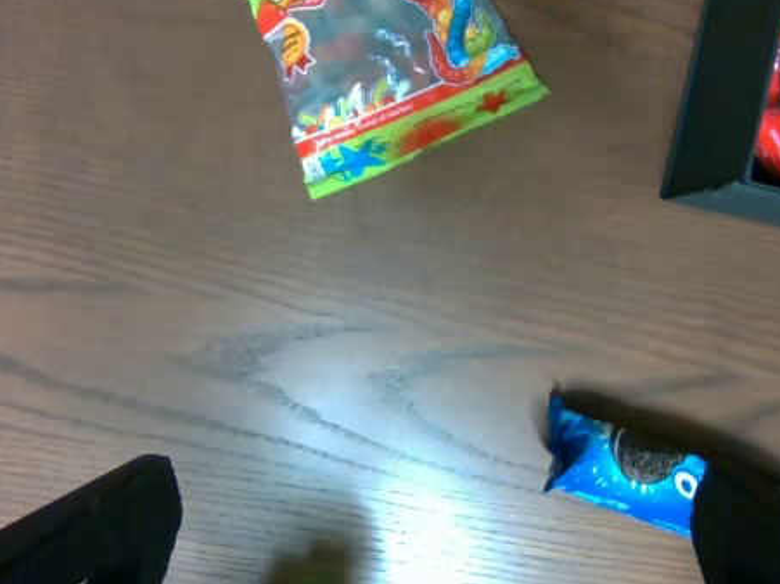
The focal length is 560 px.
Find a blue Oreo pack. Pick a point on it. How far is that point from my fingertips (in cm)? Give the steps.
Where the fingertips would meet: pixel (425, 487), depth ≈ 9.5 cm
Blue Oreo pack: pixel (637, 479), depth ≈ 29.9 cm
Forward = object depth − fingertip depth = 29.9 − 9.5 = 20.4 cm
Right of the fingertips ≈ 11.1 cm
Down from the fingertips ≈ 6.8 cm
Distance = √(forward² + right² + down²) = √(20.4² + 11.1² + 6.8²) = 24.2 cm
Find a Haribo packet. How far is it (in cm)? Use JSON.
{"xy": [402, 61], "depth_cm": 29.2}
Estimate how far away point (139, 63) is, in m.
0.318
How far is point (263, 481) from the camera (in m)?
0.335
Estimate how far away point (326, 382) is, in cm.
33.2
